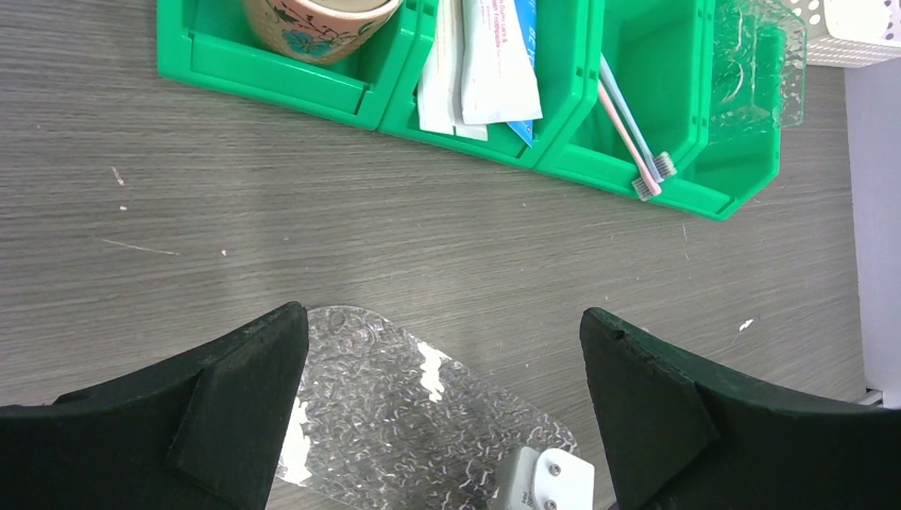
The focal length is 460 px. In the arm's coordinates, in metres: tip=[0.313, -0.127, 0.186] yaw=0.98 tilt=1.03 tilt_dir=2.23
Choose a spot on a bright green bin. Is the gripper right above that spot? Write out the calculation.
Bright green bin: at (210, 53)
Spot straight below the gripper: (323, 303)
Error right in the image ≈ -0.071 m
Error up in the image ≈ 0.128 m
Image right, in the arm's axes = (cos(yaw), sin(yaw)) = (cos(0.98), sin(0.98)) = (0.557, 0.830)
Image up, in the arm's axes = (-sin(yaw), cos(yaw)) = (-0.830, 0.557)
Move = error right × image right + error up × image up = -0.071 × (0.557, 0.830) + 0.128 × (-0.830, 0.557) = (-0.146, 0.012) m
Goal = tip + move = (0.313, -0.127) + (-0.146, 0.012) = (0.167, -0.115) m
Distance to move = √((-0.146)² + 0.012²) = 0.146 m
Lined up (within 0.02 m)? 0.146 ≥ 0.02, so no
